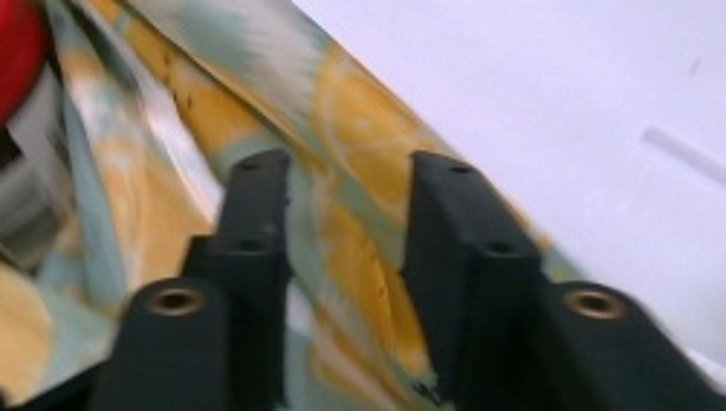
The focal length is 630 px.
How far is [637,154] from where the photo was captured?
18.7cm

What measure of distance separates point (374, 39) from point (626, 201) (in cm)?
9.2

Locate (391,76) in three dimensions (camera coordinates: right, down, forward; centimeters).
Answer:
(0.9, -4.1, 20.2)

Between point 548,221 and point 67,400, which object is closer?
point 67,400

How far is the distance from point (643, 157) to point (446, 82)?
6.0 centimetres

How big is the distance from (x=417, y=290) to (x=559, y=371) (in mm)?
30

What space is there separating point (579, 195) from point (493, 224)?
106 mm

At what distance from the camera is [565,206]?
7.02 inches

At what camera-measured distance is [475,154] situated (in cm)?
18.7

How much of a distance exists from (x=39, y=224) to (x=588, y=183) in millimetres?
146

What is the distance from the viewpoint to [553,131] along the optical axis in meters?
0.19

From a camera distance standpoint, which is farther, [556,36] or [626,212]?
[556,36]

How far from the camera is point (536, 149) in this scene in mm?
188

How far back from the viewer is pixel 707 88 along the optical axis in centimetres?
19.9

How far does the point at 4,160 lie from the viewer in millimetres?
131

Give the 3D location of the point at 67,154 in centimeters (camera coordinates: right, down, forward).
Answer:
(-7.1, -1.2, 14.4)

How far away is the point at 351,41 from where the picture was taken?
0.688 ft

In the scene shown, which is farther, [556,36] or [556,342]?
[556,36]

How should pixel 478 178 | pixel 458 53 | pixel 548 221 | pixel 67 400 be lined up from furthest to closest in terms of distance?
pixel 458 53, pixel 548 221, pixel 478 178, pixel 67 400

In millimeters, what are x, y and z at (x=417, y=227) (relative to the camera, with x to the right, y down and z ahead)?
(8, 3, 96)

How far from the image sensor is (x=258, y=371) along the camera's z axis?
76 millimetres

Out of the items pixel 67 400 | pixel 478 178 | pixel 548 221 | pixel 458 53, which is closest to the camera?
pixel 67 400
